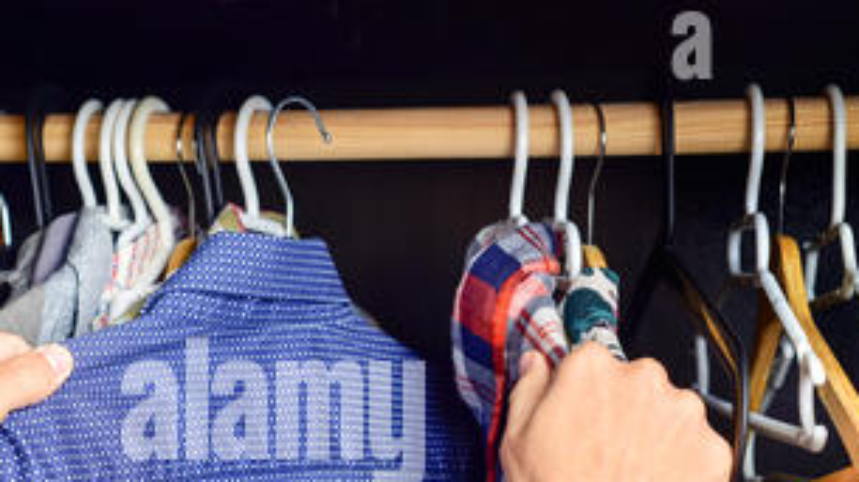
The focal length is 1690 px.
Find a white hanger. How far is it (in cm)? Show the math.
Location: (778, 305)
Edges: (750, 85), (756, 474)
Size in the image = sqrt((756 - 750)^2 + (474 - 85)^2) = 389 px
Actual size ≈ 23.0 cm
Depth = focal length * actual size / size in the image = 1690 * 23.0 / 389 = 99.9 cm
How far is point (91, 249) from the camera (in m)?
1.059
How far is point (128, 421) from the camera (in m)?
0.969
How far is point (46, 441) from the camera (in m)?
0.934
